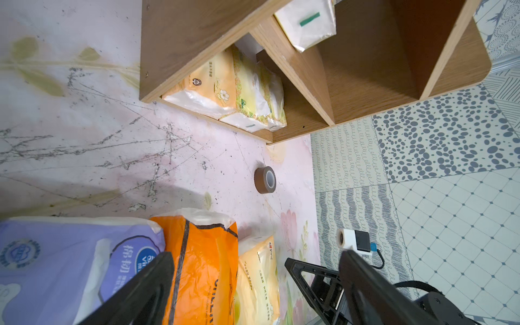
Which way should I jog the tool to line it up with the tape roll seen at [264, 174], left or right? right
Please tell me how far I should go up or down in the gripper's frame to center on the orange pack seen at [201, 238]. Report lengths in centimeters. down by 6.0
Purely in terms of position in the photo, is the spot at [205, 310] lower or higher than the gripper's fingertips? lower
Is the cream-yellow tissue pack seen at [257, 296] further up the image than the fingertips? no
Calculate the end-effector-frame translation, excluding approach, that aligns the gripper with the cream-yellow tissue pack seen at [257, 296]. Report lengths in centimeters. right by 0.1, down by 20.4
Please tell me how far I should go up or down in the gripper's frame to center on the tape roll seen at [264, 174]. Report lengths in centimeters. down by 12.1
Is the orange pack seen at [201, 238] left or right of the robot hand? left
